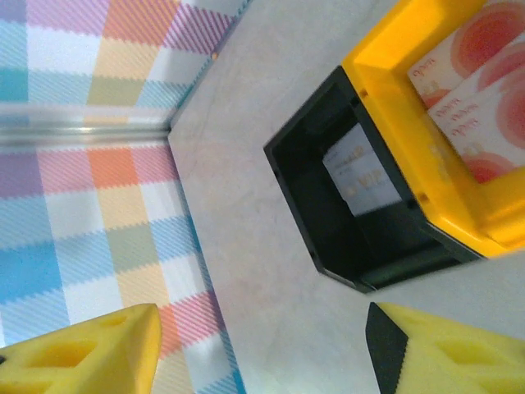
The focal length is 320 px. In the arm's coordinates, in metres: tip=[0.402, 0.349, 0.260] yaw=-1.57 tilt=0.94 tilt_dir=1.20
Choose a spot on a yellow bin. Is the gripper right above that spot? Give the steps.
Yellow bin: at (484, 215)
Spot straight below the gripper: (502, 216)
Offset right in the image ≈ -0.012 m
Offset up in the image ≈ -0.002 m
Image right, in the arm's axes = (cos(yaw), sin(yaw)) = (cos(-1.57), sin(-1.57)) = (0.001, -1.000)
Image up, in the arm's axes = (-sin(yaw), cos(yaw)) = (1.000, 0.001)
Move = offset right × image right + offset up × image up = -0.012 × (0.001, -1.000) + (-0.002) × (1.000, 0.001) = (-0.002, 0.012) m
Target = tip + move = (0.402, 0.349) + (-0.002, 0.012) = (0.400, 0.361) m
Length of the move = √((-0.002)² + 0.012²) = 0.012 m
Lined up (within 0.02 m)? 0.012 < 0.02, so yes
